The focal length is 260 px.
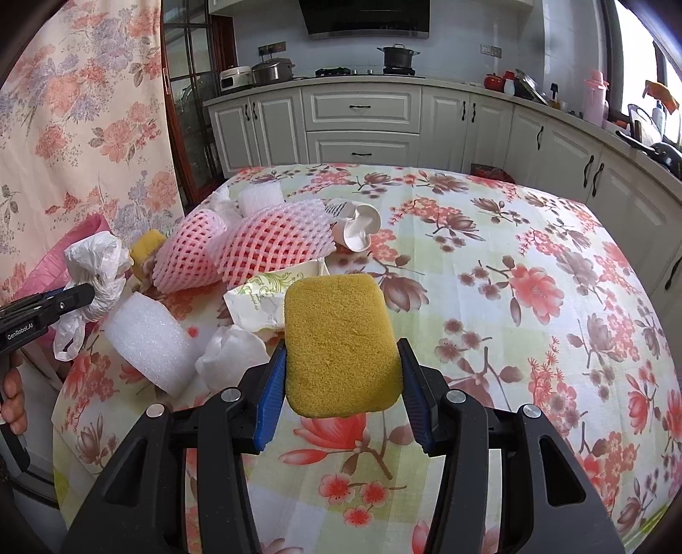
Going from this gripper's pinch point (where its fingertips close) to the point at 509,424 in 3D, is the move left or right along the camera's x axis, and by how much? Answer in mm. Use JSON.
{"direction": "right", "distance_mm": 53}

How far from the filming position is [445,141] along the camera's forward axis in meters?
1.37

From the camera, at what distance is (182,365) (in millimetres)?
174

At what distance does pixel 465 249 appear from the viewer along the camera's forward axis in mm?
283

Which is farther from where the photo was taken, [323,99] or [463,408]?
[323,99]

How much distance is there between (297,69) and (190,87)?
888mm

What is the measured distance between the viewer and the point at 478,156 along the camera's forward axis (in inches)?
53.76

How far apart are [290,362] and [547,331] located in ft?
0.78

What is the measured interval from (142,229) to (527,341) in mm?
819

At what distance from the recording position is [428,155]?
57.48 inches

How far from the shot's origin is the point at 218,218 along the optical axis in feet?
0.88

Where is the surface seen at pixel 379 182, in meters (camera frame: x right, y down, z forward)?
(0.062, -0.168, 0.419)

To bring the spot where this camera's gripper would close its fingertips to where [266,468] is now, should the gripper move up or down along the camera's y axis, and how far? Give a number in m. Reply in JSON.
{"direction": "down", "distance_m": 0.090}

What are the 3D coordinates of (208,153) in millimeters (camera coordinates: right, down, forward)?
(-1165, -1116, 1871)

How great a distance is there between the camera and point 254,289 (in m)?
0.20

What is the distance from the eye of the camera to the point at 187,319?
234 mm

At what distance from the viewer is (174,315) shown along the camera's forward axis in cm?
23.8

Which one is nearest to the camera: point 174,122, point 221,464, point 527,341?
point 221,464

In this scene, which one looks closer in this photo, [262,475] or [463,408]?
[463,408]

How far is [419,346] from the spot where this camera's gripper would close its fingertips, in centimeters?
9.5

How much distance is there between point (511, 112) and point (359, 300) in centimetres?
173.6

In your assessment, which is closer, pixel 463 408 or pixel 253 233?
pixel 463 408

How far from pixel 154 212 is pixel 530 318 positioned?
33.05 inches

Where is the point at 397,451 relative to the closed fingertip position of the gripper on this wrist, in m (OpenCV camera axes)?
(0.035, 0.075, 0.016)

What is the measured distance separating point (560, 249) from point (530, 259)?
83mm

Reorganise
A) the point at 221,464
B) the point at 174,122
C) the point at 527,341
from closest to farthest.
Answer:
1. the point at 221,464
2. the point at 527,341
3. the point at 174,122

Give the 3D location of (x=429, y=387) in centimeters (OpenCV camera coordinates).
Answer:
(3.0, 3.6, 8.2)
